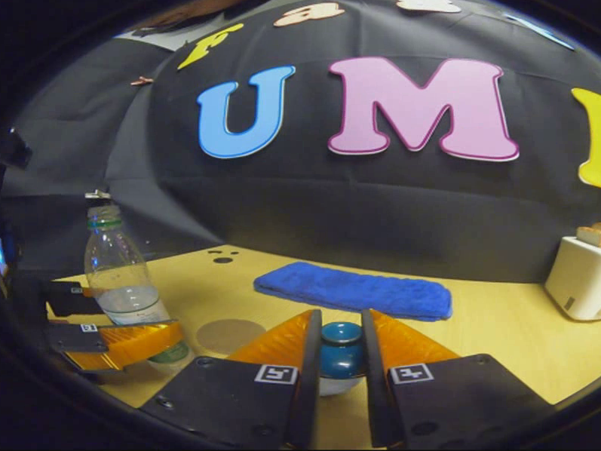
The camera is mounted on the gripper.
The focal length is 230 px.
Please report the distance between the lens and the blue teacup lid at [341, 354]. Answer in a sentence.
Its depth is about 4.0in.
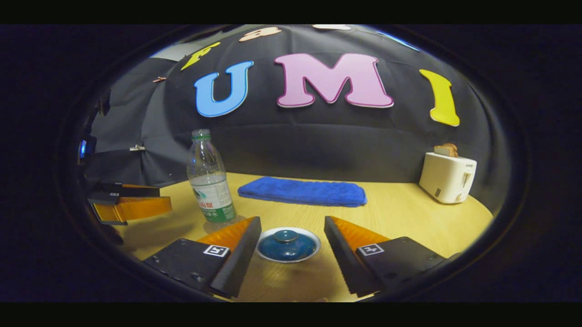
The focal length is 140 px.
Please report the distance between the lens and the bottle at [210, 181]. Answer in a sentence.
Its depth is about 6.8in.
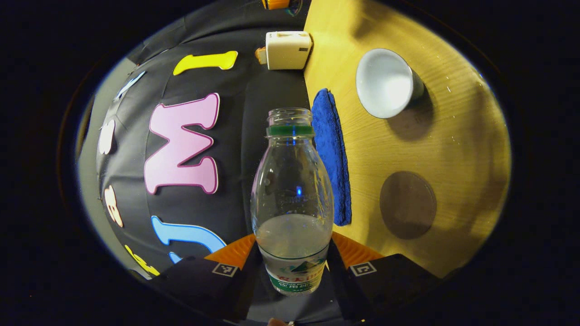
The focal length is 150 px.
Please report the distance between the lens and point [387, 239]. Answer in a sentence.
Its depth is about 5.6in.
